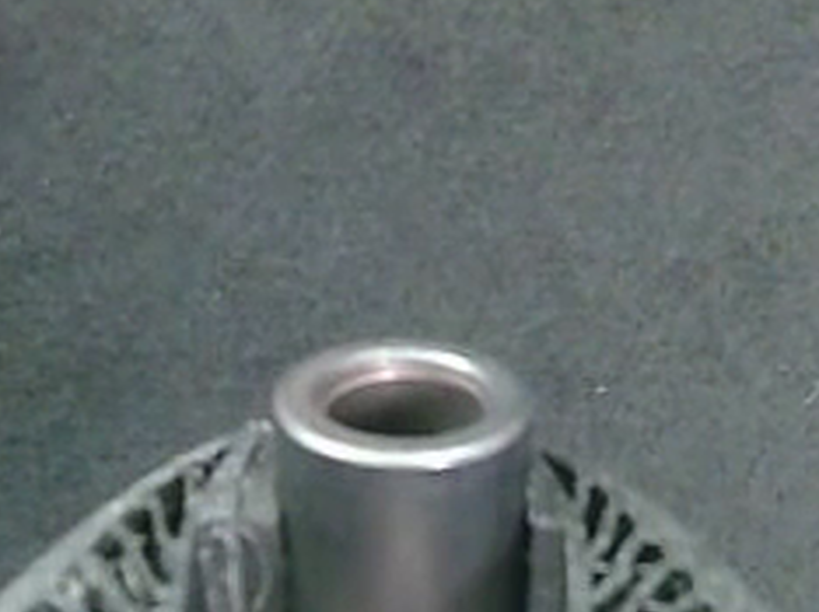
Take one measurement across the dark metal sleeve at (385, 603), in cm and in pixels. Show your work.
True size ≈ 1.9 cm
Edges: (278, 603), (526, 603)
Size in the image = 526 − 278 = 248 px
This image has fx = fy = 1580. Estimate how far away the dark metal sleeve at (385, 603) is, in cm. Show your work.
Depth = focal length × true size / size in the image = 1580 × 1.9 / 248 = 12.1 cm
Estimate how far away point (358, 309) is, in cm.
24.1
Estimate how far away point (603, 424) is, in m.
0.233
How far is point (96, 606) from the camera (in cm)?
10.7
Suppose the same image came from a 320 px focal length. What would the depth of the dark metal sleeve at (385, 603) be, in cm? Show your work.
Depth = focal length × true size / size in the image = 320 × 1.9 / 248 = 2.5 cm
